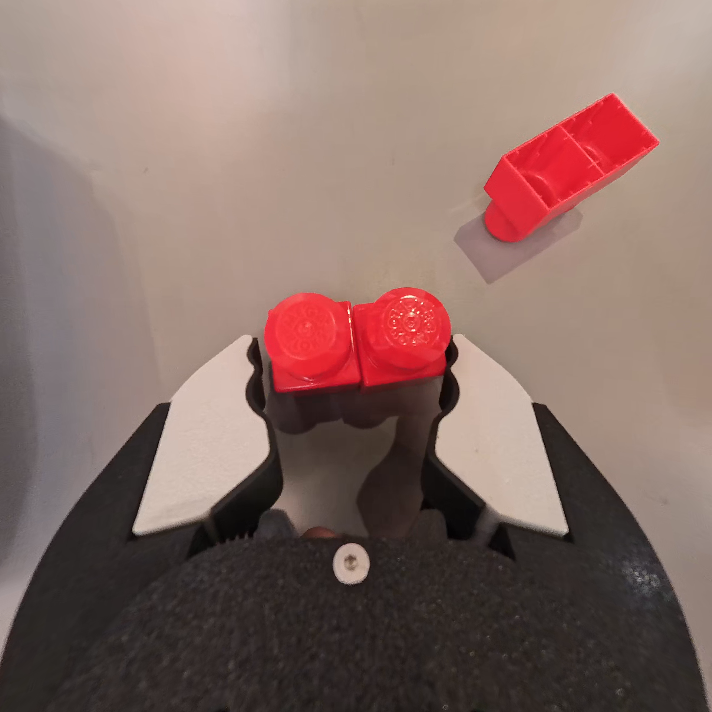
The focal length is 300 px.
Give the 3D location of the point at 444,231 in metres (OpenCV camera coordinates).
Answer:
(0.048, -0.067, 0.162)

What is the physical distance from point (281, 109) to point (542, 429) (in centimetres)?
20.9

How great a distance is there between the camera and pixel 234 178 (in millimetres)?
164

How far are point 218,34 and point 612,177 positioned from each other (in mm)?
233

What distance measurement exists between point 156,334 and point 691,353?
269 millimetres

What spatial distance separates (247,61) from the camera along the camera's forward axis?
0.585 feet

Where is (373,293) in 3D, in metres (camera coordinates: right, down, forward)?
(0.009, -0.032, 0.154)

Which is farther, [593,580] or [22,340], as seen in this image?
[22,340]

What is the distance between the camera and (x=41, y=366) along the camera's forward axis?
14.2cm

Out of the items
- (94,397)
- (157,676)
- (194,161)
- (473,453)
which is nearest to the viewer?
(157,676)

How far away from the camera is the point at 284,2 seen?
0.187 m

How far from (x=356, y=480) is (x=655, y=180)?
0.235 meters

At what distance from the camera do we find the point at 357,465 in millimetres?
138

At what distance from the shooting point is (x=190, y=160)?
0.542 ft

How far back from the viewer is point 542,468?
69mm

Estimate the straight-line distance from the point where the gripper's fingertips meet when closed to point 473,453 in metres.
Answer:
0.084

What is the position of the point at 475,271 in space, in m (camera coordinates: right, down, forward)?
(0.063, -0.045, 0.158)

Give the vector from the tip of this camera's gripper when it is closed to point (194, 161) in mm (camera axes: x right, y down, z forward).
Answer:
(-88, -98, 22)

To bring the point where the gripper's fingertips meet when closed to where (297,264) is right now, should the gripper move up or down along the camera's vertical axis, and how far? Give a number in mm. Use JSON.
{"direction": "up", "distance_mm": 38}

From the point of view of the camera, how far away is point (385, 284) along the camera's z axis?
6.11 inches

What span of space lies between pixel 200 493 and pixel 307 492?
80mm

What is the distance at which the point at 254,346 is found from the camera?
11.5 cm

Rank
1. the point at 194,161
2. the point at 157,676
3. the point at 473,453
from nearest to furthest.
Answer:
the point at 157,676, the point at 473,453, the point at 194,161

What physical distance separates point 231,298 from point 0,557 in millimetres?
146

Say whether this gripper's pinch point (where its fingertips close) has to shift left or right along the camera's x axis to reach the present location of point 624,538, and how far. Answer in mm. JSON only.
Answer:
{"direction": "right", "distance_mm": 51}

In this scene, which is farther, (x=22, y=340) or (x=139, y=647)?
(x=22, y=340)

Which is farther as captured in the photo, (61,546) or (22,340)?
(22,340)
